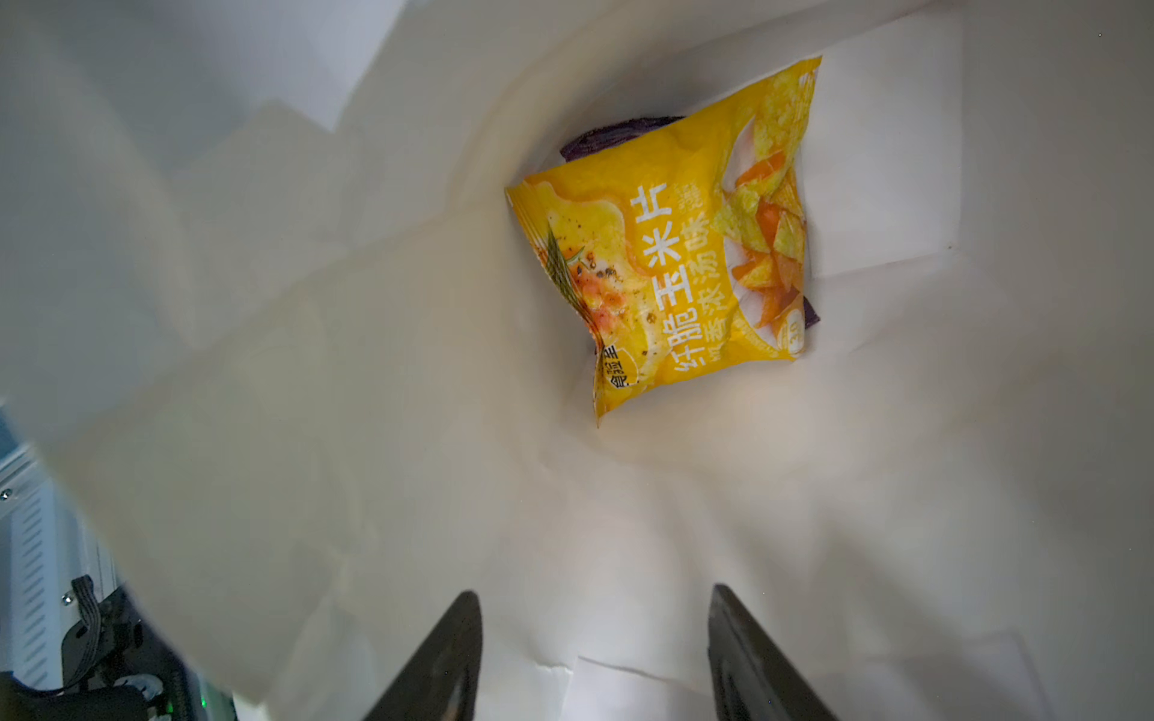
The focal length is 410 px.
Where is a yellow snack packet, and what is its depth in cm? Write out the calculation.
Position in the image: (663, 226)
Endpoints: (663, 127), (758, 359)
Apparent size = √((758 − 663)² + (359 − 127)²) = 251 px
Actual size ≈ 11.1 cm
Depth = focal length × actual size ÷ apparent size = 410 × 11.1 ÷ 251 = 18.1 cm
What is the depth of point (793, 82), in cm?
17.9
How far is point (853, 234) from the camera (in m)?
0.212
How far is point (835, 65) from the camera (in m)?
0.188
